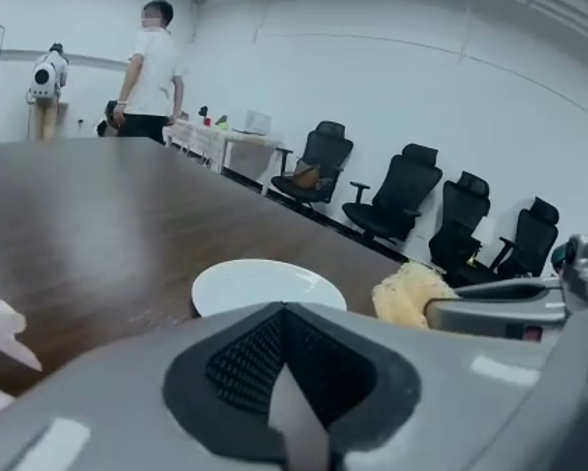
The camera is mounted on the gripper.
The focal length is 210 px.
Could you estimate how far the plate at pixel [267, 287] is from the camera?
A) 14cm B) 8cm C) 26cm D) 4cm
C
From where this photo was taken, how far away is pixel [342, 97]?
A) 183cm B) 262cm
A
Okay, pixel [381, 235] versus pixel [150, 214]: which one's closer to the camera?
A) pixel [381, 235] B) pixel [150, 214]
B
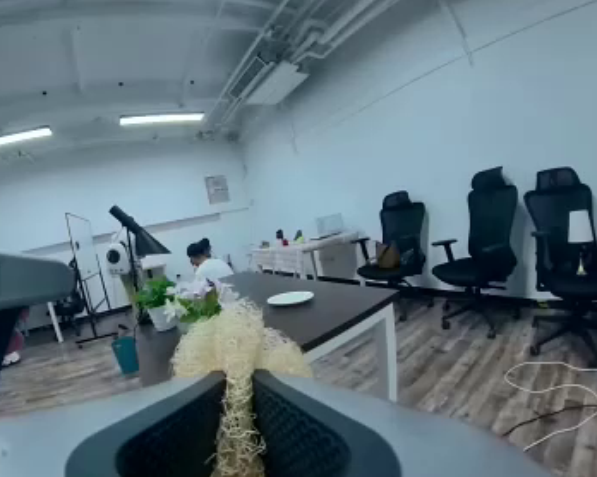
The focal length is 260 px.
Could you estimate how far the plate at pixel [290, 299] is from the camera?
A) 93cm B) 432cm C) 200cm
A
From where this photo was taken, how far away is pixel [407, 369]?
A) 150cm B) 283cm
A
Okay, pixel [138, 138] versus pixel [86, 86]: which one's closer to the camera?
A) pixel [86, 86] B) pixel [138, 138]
A
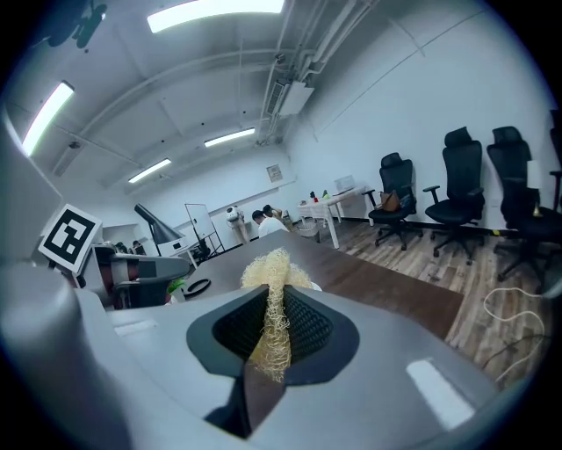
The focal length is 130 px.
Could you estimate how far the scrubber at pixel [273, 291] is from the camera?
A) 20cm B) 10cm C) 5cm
B
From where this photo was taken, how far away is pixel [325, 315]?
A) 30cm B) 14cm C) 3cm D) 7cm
D
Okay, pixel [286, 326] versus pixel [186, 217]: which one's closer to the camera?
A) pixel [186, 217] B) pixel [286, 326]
B
